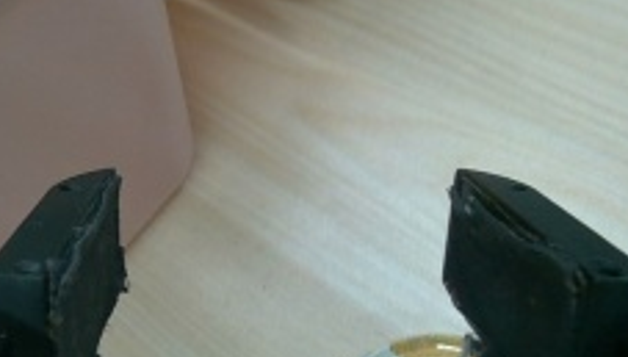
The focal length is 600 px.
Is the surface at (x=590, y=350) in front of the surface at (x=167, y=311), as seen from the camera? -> yes
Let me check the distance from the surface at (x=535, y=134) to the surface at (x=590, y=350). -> ~17.4 cm
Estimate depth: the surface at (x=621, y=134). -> ~23.8 cm
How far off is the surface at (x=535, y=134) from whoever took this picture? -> ~23.7 cm
